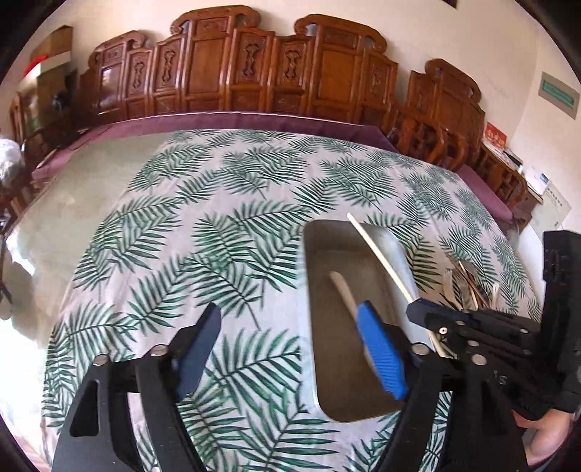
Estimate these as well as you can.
> Let me know how far beyond the spot at pixel <303, 366> the spot at pixel <311, 245> sits along the viewing direction. Report lengths in m. Reply in plain English.
By about 0.088 m.
> In terms of distance to the camera, which is greater: the spot at pixel <405, 117> or the leaf-print cloth located at <218, 203>? Reply in plain English.
The spot at pixel <405, 117> is more distant.
> Is the spot at pixel <333, 231> located more distant from the camera compared to the spot at pixel <321, 349>?
yes
> What is the Euclidean distance between the leaf-print cloth located at <218, 203> and the spot at pixel <333, 231>? Report lengths in m. Reply in plain English.
They're about 0.181 m apart.
> Camera-wise, the spot at pixel <262, 210> or the spot at pixel <273, 403>, which is closer? Reply in plain English.
Pretty sure it's the spot at pixel <273, 403>.
> If you measured straight from the spot at pixel <262, 210> to the spot at pixel <303, 366> with a ruler, what would you get? Report lengths in m. Reply in plain English.
roughly 0.225 m
